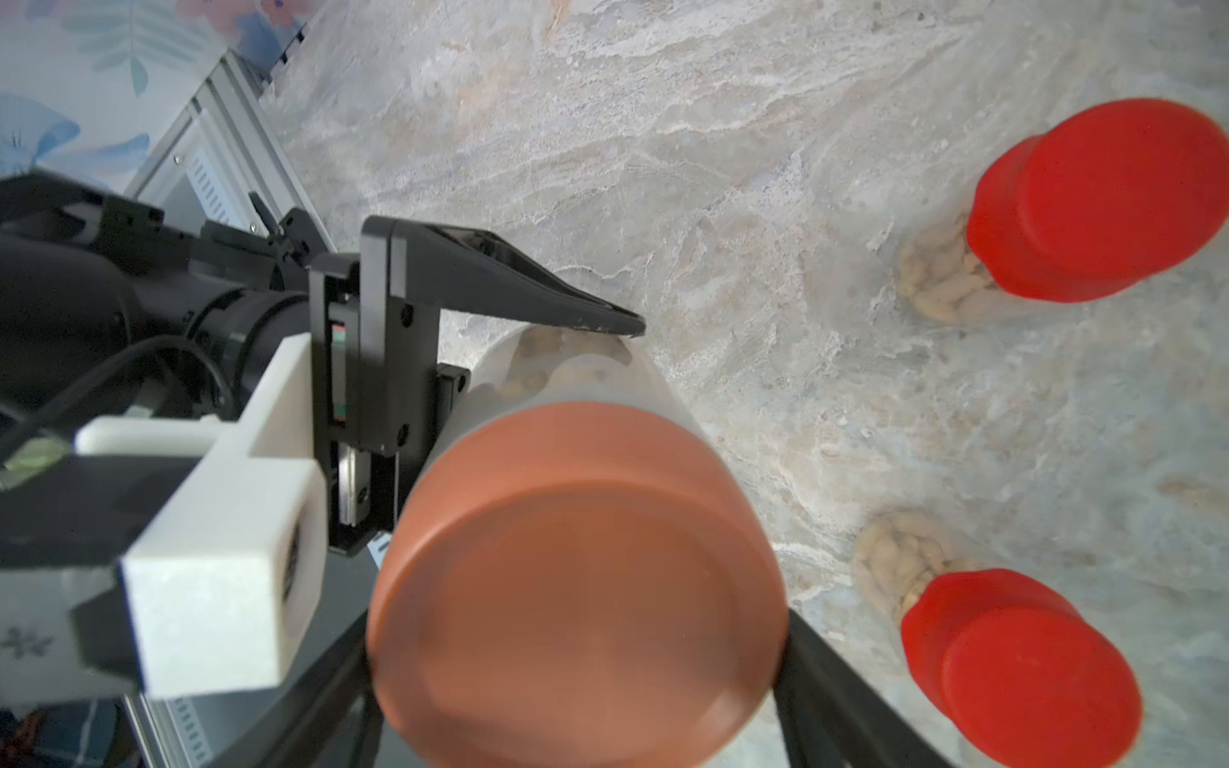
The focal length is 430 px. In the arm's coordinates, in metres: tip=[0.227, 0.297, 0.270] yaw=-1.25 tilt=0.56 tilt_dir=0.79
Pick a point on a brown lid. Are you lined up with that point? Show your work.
Brown lid: pixel (578, 617)
Spot straight below the gripper: (590, 629)
Offset right in the image ≈ 0.002 m
Offset up in the image ≈ 0.010 m
Image right, in the arm's axes = (cos(yaw), sin(yaw)) = (cos(-1.25), sin(-1.25)) = (0.315, -0.949)
Image up, in the arm's axes = (-sin(yaw), cos(yaw)) = (0.949, 0.315)
Move = offset right × image right + offset up × image up = 0.002 × (0.315, -0.949) + 0.010 × (0.949, 0.315) = (0.010, 0.001) m
New position = tip + move = (0.227, 0.297) + (0.010, 0.001) = (0.237, 0.298) m
Length of the move = √(0.010² + 0.001²) = 0.010 m
Lined up (within 0.02 m)? 0.010 < 0.02, so yes
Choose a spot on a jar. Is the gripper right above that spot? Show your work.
Jar: pixel (1034, 686)
Spot straight below the gripper: (590, 629)
Offset right in the image ≈ 0.152 m
Offset up in the image ≈ -0.061 m
Image right, in the arm's axes = (cos(yaw), sin(yaw)) = (cos(-1.25), sin(-1.25)) = (0.315, -0.949)
Image up, in the arm's axes = (-sin(yaw), cos(yaw)) = (0.949, 0.315)
Move = offset right × image right + offset up × image up = 0.152 × (0.315, -0.949) + (-0.061) × (0.949, 0.315) = (-0.010, -0.163) m
New position = tip + move = (0.227, 0.297) + (-0.010, -0.163) = (0.217, 0.134) m
Length of the move = √((-0.010)² + (-0.163)²) = 0.163 m
Lined up (within 0.02 m)? 0.163 ≥ 0.02, so no
